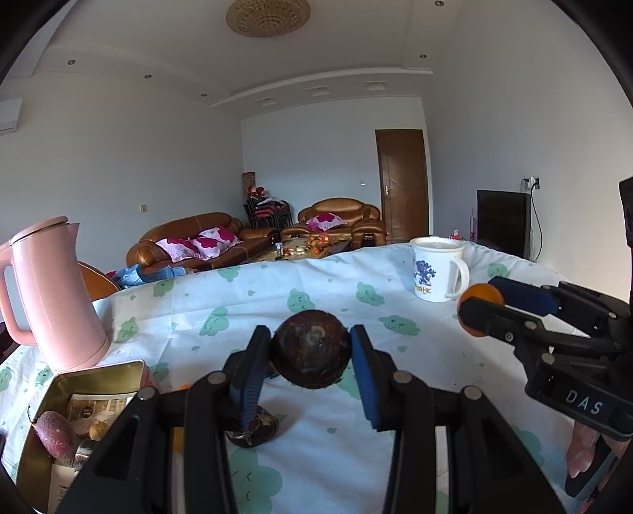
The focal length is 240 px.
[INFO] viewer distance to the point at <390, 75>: 9 ft
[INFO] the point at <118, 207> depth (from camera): 7 ft
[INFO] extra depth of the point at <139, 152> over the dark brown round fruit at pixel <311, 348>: 7 ft
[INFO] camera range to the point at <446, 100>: 8 ft
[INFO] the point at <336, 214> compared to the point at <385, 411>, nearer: The point at <385, 411>
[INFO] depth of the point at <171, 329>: 1 ft
